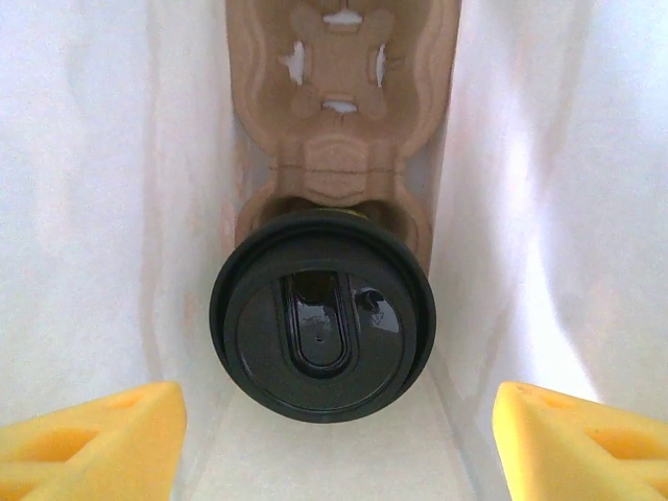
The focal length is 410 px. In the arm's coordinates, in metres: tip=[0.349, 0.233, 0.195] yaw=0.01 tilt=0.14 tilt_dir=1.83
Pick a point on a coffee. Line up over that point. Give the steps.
Coffee: pixel (321, 329)
Going straight down, the gripper lands at: (344, 301)
Offset right in the image: about -0.008 m
Offset up in the image: about -0.012 m
Image right, in the arm's axes = (cos(yaw), sin(yaw)) = (cos(0.01), sin(0.01)) = (1.000, 0.010)
Image up, in the arm's axes = (-sin(yaw), cos(yaw)) = (-0.010, 1.000)
Move = offset right * image right + offset up * image up = -0.008 * (1.000, 0.010) + (-0.012) * (-0.010, 1.000) = (-0.008, -0.012) m
Target = tip + move = (0.349, 0.233) + (-0.008, -0.012) = (0.341, 0.221) m
Distance to move = sqrt((-0.008)^2 + (-0.012)^2) = 0.014 m
Already lined up (within 0.02 m)? 0.014 < 0.02, so yes
